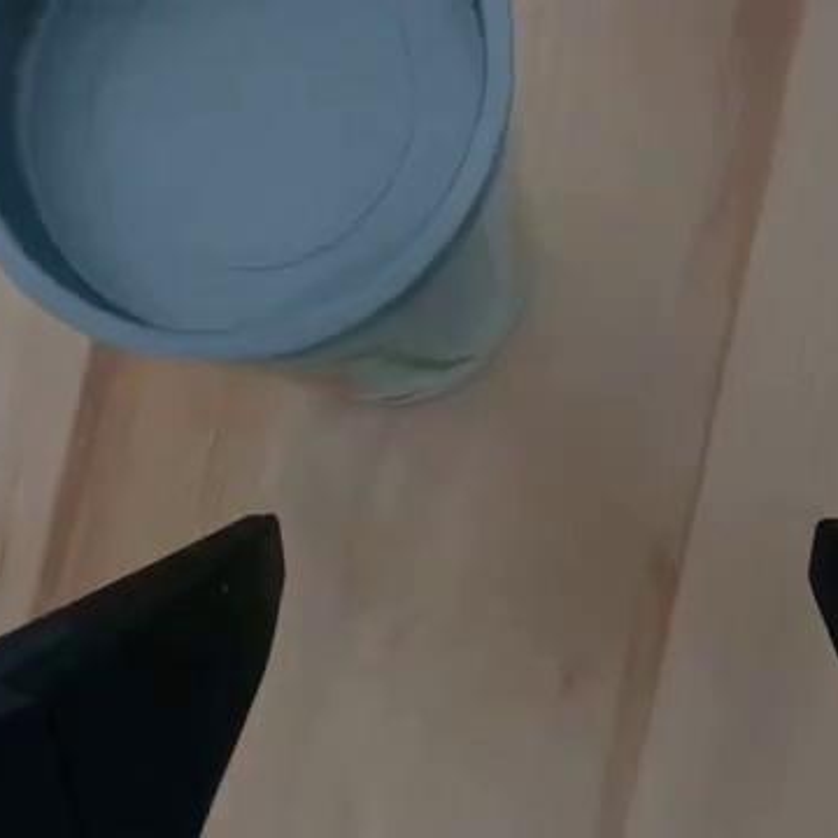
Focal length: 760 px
Question: At what distance from the camera does the grey lid appear? Measure in millimeters. Format: JSON
Answer: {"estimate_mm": 85}

Question: What planar move lines the claw up with the grey lid, no forward motion? Measure in millimeters. Format: JSON Positive means right and down.
Answer: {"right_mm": -37, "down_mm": -57}

